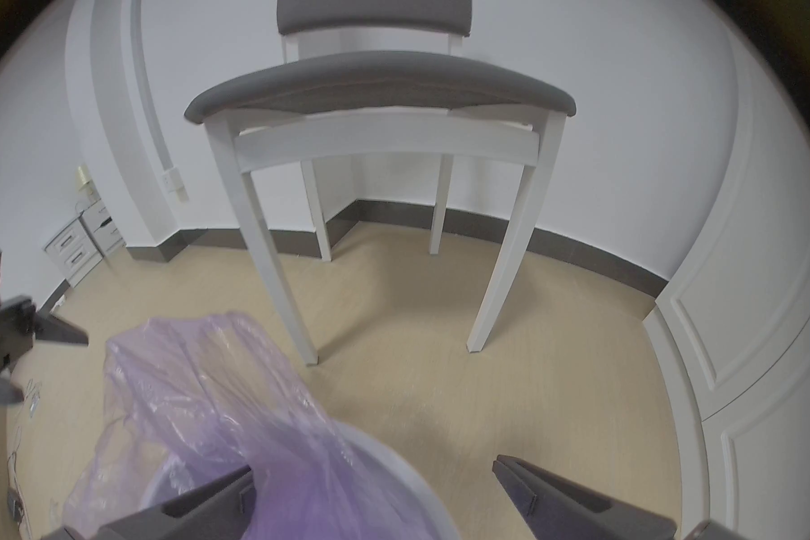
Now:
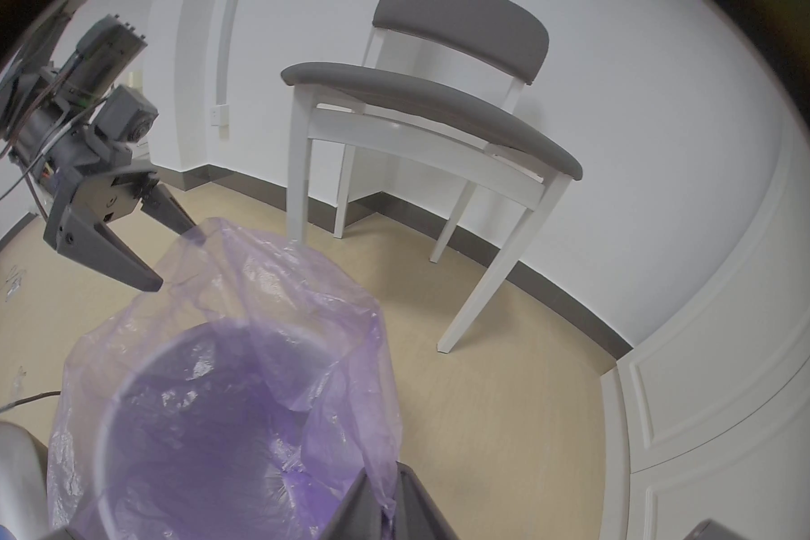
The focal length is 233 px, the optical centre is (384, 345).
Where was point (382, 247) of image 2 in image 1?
[377, 256]
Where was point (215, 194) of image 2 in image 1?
[198, 255]
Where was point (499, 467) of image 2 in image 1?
[568, 462]
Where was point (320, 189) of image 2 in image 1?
[289, 218]
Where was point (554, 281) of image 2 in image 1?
[566, 233]
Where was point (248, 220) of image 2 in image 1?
[234, 272]
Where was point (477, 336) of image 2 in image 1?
[506, 321]
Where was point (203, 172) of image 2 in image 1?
[178, 239]
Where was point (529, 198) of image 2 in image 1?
[524, 153]
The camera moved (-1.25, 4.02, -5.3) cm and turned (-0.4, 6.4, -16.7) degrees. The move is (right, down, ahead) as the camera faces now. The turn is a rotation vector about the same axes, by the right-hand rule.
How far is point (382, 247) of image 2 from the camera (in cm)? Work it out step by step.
In image 1: (377, 256)
Lens distortion: small
With the camera's turn undone = (377, 256) rotated by (0.4, -6.4, 16.7) degrees = (377, 252)
Shift in x = 377 - 382 = -5 px, too small to triangulate
Depth ≈ 74.0 cm
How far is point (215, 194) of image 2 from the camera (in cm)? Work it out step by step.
In image 1: (198, 255)
Lens distortion: too large to triangulate
Depth ≈ 74.7 cm
